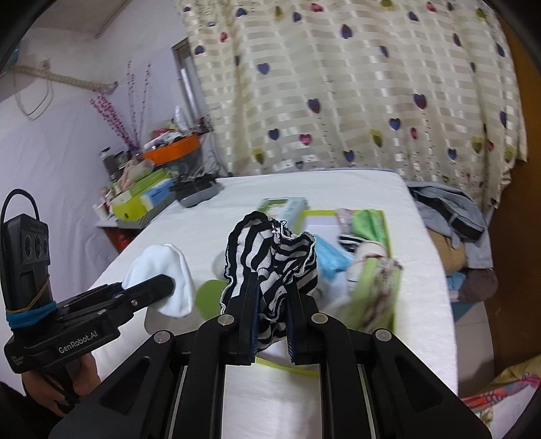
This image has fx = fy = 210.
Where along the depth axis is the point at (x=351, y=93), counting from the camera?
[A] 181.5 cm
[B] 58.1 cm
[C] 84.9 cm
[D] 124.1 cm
B
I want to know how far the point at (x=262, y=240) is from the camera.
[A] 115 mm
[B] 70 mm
A
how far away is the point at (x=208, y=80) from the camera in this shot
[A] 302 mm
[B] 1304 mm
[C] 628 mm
C
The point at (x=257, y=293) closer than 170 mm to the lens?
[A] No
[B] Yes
B
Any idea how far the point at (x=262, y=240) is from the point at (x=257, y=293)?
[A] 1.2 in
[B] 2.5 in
A
